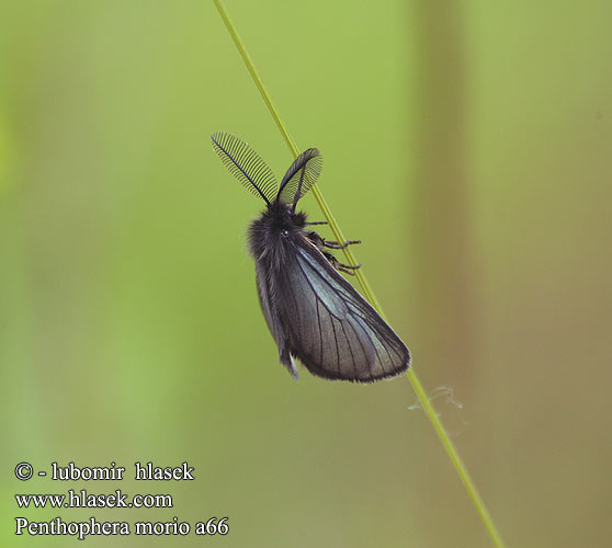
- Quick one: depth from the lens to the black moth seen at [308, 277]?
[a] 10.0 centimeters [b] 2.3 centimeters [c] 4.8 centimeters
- c
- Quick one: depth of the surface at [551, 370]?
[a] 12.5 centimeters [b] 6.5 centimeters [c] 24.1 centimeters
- b
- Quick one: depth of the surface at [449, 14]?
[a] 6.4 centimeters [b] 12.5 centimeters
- a
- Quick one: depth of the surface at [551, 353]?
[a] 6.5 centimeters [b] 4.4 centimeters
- a
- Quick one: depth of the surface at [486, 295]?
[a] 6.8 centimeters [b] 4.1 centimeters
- a
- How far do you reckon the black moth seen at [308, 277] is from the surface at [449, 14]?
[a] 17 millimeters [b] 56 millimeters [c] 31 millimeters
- c
